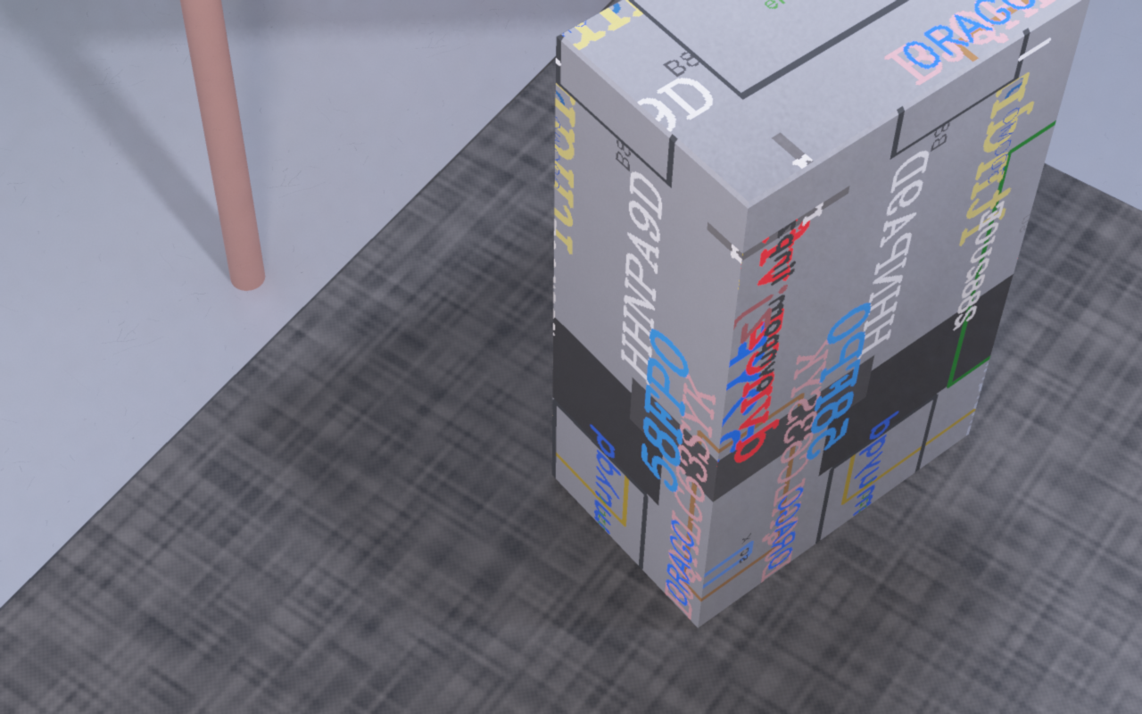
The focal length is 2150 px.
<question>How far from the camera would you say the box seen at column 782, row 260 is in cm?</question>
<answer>About 46.1 cm.</answer>
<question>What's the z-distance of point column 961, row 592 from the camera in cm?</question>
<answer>About 57.9 cm.</answer>
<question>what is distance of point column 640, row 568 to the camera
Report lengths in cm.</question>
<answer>About 58.3 cm.</answer>
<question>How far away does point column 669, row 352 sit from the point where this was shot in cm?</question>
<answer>About 49.9 cm.</answer>
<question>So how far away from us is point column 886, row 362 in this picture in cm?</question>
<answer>About 53.6 cm.</answer>
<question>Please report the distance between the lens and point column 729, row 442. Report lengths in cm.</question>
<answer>About 50.5 cm.</answer>
